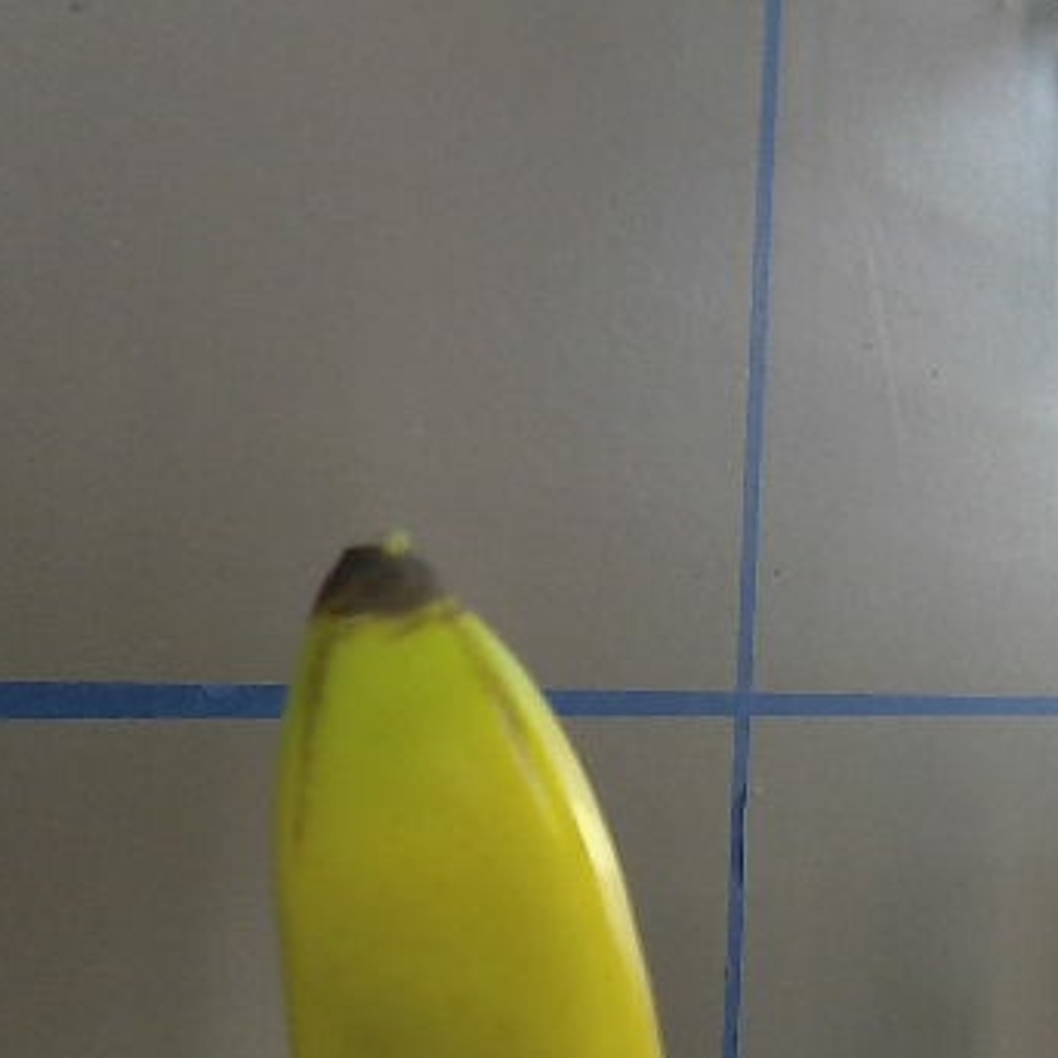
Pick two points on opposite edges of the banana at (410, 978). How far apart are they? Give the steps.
Actual size: about 3.4 cm
Edges: (288, 999), (635, 941)
Size in pixels = sqrt((635 - 288)^2 + (999 - 941)^2) = 352 px
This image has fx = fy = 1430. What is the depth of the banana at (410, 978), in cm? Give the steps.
Depth = focal length * actual size / size in pixels = 1430 * 3.4 / 352 = 13.8 cm
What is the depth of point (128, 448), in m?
0.397
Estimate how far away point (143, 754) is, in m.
0.403
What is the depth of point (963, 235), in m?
0.724
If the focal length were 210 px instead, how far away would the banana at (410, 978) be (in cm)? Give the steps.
Depth = focal length * actual size / size in pixels = 210 * 3.4 / 352 = 2.0 cm
